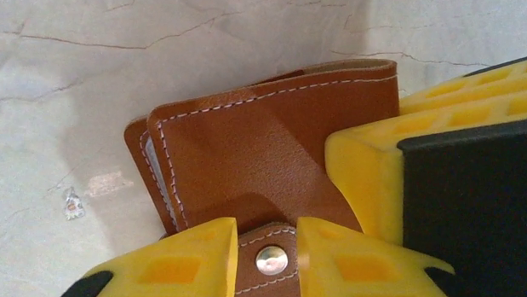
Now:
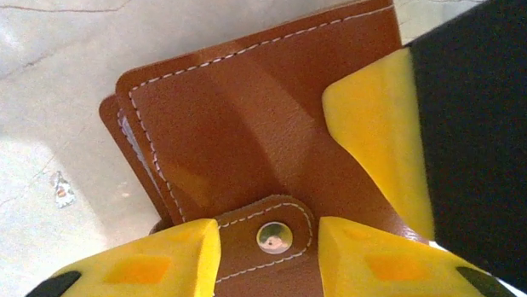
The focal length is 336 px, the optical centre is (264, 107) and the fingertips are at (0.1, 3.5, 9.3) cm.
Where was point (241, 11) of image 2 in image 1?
[255, 57]
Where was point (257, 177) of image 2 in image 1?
[262, 206]
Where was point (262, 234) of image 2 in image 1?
[261, 257]
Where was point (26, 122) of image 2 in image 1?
[49, 140]
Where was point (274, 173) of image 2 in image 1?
[276, 203]
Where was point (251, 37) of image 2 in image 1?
[271, 85]
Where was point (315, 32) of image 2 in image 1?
[326, 88]
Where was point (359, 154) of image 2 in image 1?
[349, 196]
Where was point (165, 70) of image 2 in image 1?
[193, 107]
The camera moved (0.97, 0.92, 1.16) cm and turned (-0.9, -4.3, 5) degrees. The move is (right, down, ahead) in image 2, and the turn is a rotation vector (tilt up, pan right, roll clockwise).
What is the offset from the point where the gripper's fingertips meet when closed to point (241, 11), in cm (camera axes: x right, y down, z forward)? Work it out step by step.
In image 1: (255, 57)
Lens distortion: small
Without the rotation = (255, 57) rotated by (0.9, 4.3, -5) degrees = (276, 51)
Disparity in y = 51 - 11 = 40 px
Pixels from centre = 51 - 107 = -56 px
Depth = (focal length · move down - pixels from centre · move ahead) / disparity = (336 · 0.92 - (-56) · 1.16) / 40 = (309.12 - (-64.96)) / 40 = 374.08 / 40 = 9.4 cm
Right of the camera = (x - centre x) · depth / focal length = (241 - 264) · 9.4 / 336 = -0.6 cm
Down from the camera = (y - centre y) · depth / focal length = (11 - 107) · 9.4 / 336 = -2.7 cm
From the fingertips = (right, down, depth) - fingertips = (-0.6, -2.7, 9.4) - (0.1, 3.5, 9.3) = (-0.7, -6.2, 0.1) cm
Between the fingers? no
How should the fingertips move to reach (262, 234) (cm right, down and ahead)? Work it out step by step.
In image 1: (261, 257)
Lens distortion: small
Without the rotation = (261, 257) rotated by (0.9, 4.3, -5) degrees = (299, 250)
Disparity in x = 299 - 262 = 37 px
Pixels from centre = 299 - 264 = 35 px
Depth = (focal length · move right - pixels from centre · move ahead) / disparity = (336 · 0.97 - 35 · 1.16) / 37 = (325.92 - 40.6) / 37 = 285.32 / 37 = 7.7 cm
Right of the camera = (x - centre x) · depth / focal length = (262 - 264) · 7.7 / 336 = 0.0 cm
Down from the camera = (y - centre y) · depth / focal length = (234 - 107) · 7.7 / 336 = 2.9 cm
From the fingertips = (right, down, depth) - fingertips = (0.0, 2.9, 7.7) - (0.1, 3.5, 9.3) = (-0.1, -0.6, -1.6) cm
Between the fingers? maybe
